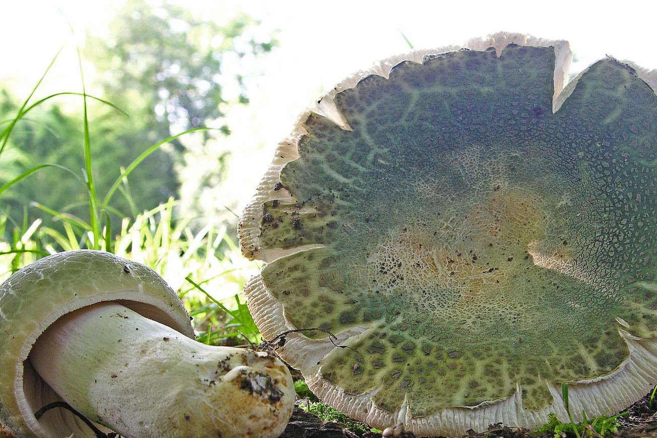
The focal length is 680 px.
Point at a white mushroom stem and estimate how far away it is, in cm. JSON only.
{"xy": [163, 380], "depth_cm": 14.8}
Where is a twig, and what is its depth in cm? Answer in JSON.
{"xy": [75, 413], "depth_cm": 16.3}
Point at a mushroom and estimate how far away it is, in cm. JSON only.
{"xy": [494, 235], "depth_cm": 20.5}
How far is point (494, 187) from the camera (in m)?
0.20
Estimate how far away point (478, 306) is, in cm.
19.5
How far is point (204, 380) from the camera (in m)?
0.15
